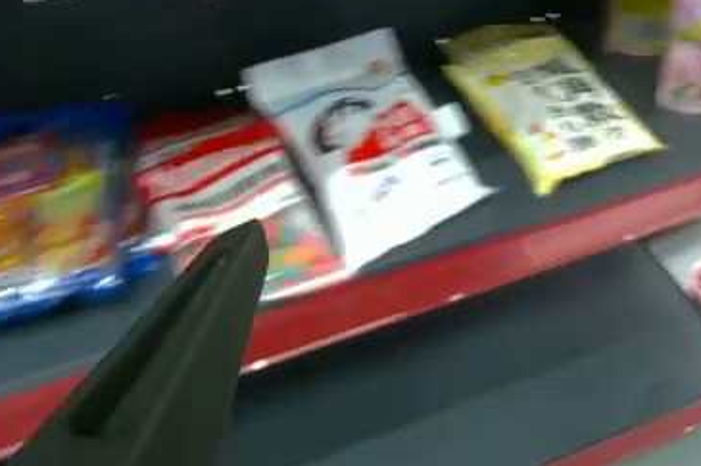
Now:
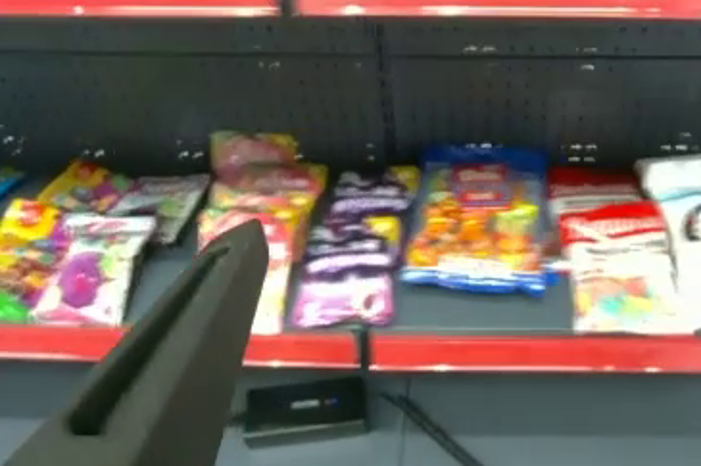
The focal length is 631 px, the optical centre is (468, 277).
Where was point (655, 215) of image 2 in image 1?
[273, 135]
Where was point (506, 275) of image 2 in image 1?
[50, 281]
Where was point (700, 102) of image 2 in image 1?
out of view
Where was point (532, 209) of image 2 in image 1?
[96, 177]
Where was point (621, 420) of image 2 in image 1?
[381, 412]
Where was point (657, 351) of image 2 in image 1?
[318, 316]
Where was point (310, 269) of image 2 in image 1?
out of view
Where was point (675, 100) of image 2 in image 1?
out of view
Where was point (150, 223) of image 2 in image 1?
out of view
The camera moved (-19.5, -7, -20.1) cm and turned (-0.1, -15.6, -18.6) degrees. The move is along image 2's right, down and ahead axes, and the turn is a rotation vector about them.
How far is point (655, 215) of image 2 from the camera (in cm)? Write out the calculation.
Match in image 1: (273, 135)
Lens distortion: small
With the camera's turn undone = (273, 135) rotated by (0.1, 15.6, 18.6) degrees = (501, 113)
Shift in x = 501 - 655 = -154 px
Pixels from centre = 501 - 468 = 33 px
Depth = (focal length × move right - pixels from centre × move ahead) / shift = (631 × (-19.5) - 33 × (-20.1)) / (-154) = (-12304.5 - (-663.3)) / (-154) = -11641.2 / (-154) = 75.6 cm
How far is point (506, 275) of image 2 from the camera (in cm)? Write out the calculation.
Match in image 1: (50, 281)
Lens distortion: small
With the camera's turn undone = (50, 281) rotated by (0.1, 15.6, 18.6) degrees = (279, 188)
Shift in x = 279 - 506 = -227 px
Pixels from centre = 279 - 468 = -189 px
Depth = (focal length × move right - pixels from centre × move ahead) / shift = (631 × (-19.5) - (-189) × (-20.1)) / (-227) = (-12304.5 - 3798.9) / (-227) = -16103.4 / (-227) = 70.9 cm
